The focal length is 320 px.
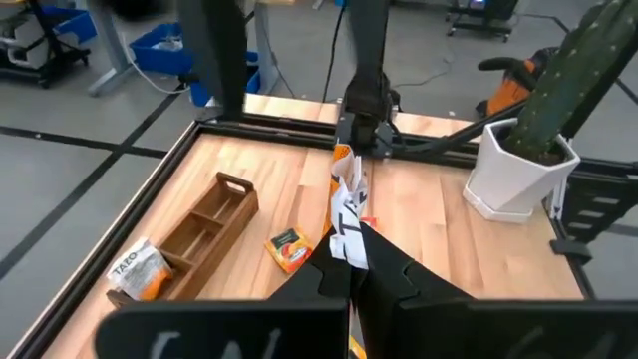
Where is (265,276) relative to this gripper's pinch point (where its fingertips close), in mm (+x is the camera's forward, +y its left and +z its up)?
(378, 95, -123)

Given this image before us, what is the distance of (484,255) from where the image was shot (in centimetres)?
53.0

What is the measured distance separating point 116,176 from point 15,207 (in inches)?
18.42

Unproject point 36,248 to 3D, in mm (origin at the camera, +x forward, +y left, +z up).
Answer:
(1468, 1311, -305)

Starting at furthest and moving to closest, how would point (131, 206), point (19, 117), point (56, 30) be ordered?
point (56, 30), point (19, 117), point (131, 206)

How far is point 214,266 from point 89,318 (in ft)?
0.567

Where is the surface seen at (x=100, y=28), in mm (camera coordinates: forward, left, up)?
(2499, 1733, 1206)

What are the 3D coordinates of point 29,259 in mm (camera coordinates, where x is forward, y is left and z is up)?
(1425, 1303, -345)

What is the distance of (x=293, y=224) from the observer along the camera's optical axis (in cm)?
55.9

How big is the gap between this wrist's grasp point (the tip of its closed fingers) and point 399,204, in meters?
0.511

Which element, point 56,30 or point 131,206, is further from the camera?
point 56,30

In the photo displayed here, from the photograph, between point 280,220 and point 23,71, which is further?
point 23,71

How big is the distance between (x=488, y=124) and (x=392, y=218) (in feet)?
0.772

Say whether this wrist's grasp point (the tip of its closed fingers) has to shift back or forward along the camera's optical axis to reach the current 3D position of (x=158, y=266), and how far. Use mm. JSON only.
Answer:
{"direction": "forward", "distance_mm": 319}

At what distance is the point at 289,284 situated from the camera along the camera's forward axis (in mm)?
65

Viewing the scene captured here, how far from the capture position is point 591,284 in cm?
49.7

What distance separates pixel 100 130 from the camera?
212.6cm

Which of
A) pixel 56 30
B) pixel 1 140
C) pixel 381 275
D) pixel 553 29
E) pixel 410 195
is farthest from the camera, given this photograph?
pixel 553 29

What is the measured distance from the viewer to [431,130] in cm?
76.7

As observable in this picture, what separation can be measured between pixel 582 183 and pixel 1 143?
2.862 meters

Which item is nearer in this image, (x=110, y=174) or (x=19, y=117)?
(x=110, y=174)

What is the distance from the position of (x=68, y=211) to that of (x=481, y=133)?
6.257 feet

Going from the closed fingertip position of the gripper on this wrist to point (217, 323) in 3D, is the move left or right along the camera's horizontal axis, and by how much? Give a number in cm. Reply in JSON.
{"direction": "left", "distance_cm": 2.1}

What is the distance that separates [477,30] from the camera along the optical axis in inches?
138.36

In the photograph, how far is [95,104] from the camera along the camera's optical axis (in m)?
2.348

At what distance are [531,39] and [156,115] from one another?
3.856 meters

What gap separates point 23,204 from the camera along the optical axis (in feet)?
5.409
